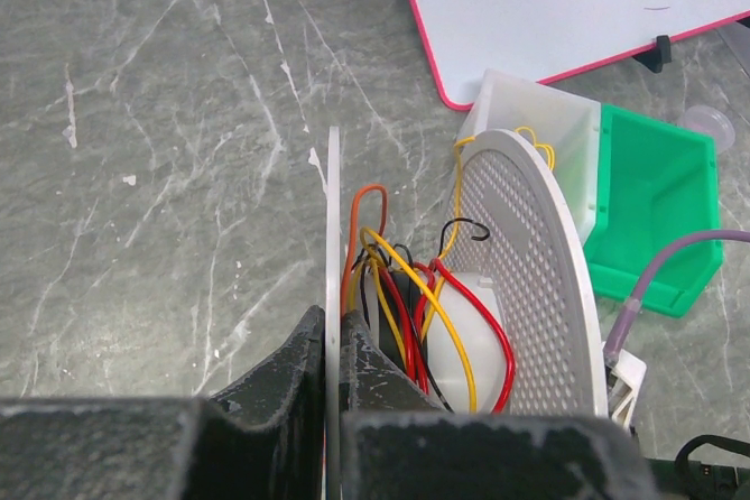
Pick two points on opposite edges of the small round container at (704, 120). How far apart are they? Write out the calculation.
Actual span ≈ 6.0 cm
Opposite edges: (687, 110), (733, 142)
Span in the image = √((733 - 687)² + (142 - 110)²) = 56 px
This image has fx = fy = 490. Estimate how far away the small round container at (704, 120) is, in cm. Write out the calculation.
Distance = focal length × actual span / span in the image = 490 × 6.0 / 56 = 52.5 cm
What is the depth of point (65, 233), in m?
0.433
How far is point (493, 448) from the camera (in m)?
0.033
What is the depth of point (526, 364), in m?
0.152
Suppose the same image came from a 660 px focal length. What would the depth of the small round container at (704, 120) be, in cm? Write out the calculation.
Distance = focal length × actual span / span in the image = 660 × 6.0 / 56 = 70.7 cm
